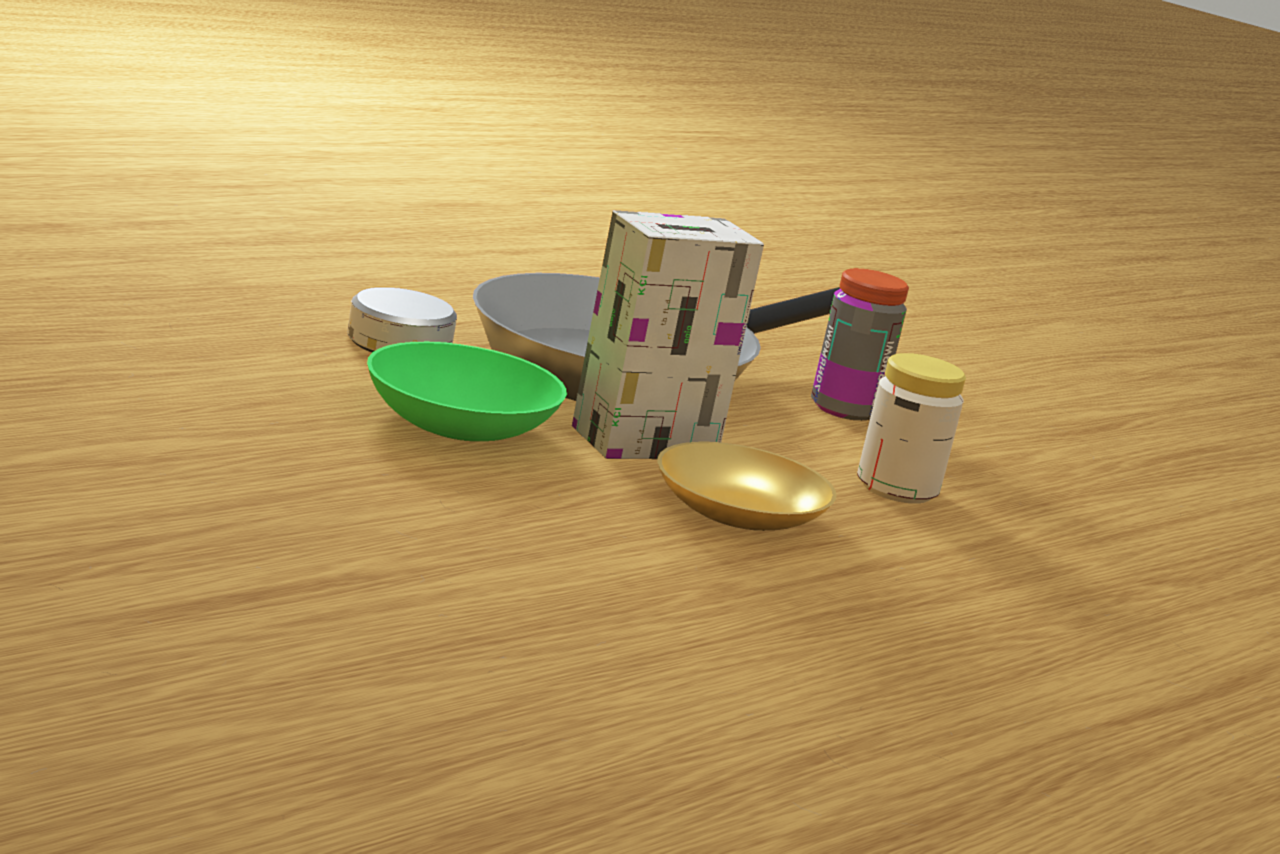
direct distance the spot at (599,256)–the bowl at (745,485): 0.61m
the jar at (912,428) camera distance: 1.47m
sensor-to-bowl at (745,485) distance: 1.45m
